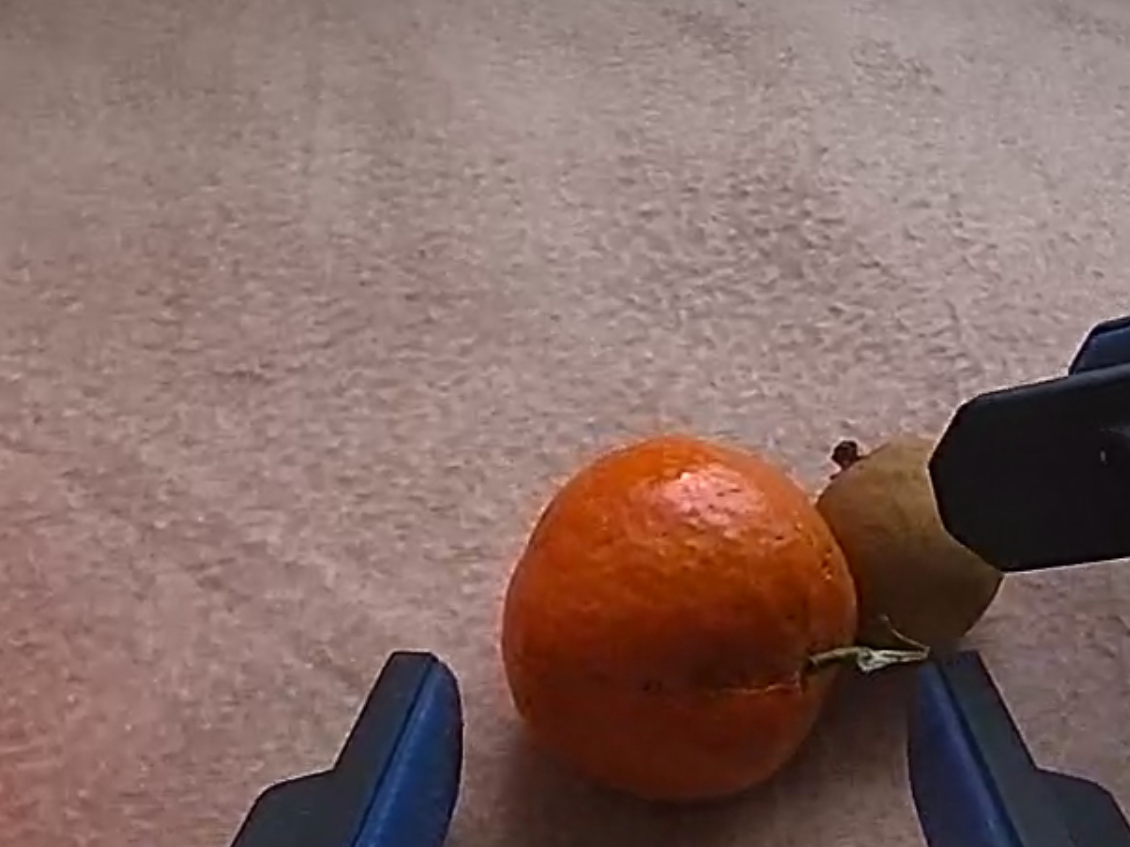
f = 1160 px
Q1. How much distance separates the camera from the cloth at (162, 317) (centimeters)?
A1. I'd estimate 16.8 centimeters.

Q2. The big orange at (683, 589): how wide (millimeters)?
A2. 36 millimeters, roughly.

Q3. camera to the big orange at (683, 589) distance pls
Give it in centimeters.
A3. Its depth is about 11.5 centimeters.

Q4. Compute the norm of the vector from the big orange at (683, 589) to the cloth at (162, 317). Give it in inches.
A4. Roughly 4.0 inches.

